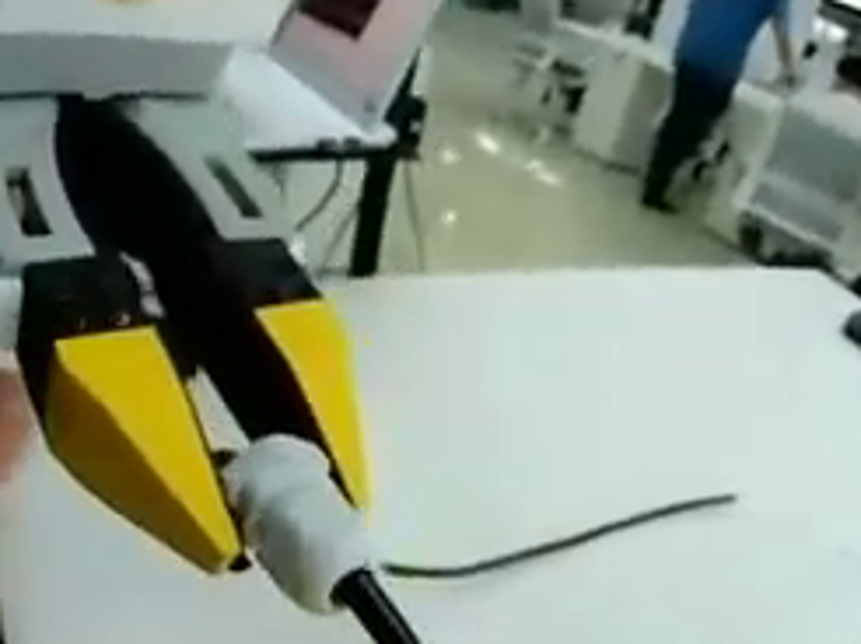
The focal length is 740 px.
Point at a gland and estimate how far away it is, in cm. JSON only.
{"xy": [288, 519], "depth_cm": 12.0}
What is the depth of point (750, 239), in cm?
331.9
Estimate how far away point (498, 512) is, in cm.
49.0
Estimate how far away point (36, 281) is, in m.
0.12
